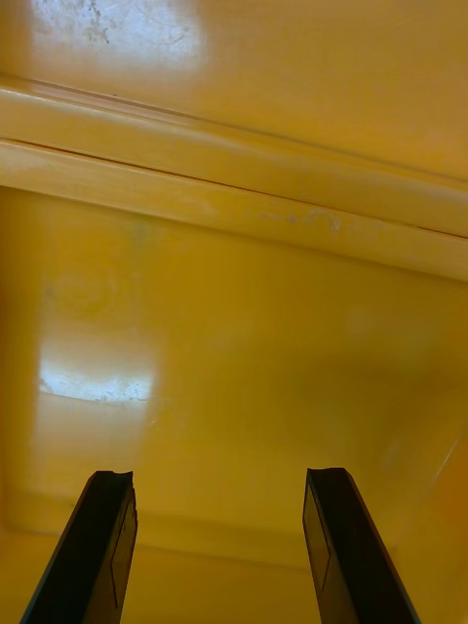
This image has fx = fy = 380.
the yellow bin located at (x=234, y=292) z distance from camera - 21.2 cm.
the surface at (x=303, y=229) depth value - 13.2 cm.
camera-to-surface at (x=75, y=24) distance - 16.4 cm.
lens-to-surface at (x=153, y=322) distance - 22.0 cm.
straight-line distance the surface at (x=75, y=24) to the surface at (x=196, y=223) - 11.2 cm.
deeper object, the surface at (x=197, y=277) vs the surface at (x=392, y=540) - The surface at (x=392, y=540).
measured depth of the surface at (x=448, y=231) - 13.2 cm.
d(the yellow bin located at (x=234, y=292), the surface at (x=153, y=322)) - 5.0 cm.
